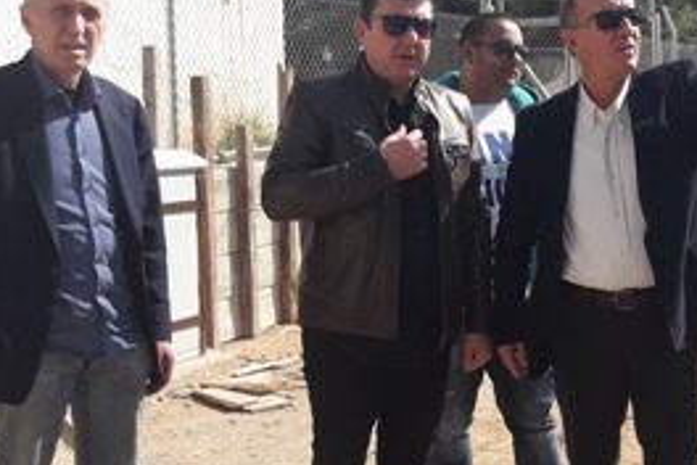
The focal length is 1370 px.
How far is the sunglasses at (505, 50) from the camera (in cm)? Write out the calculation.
Edge pixels: (477, 44), (527, 56)
Actual span ≈ 15.0 cm
Span in the image = √((527 - 477)² + (56 - 44)²) = 51 px
Depth = focal length · actual span / span in the image = 1370 · 15.0 / 51 = 402.9 cm
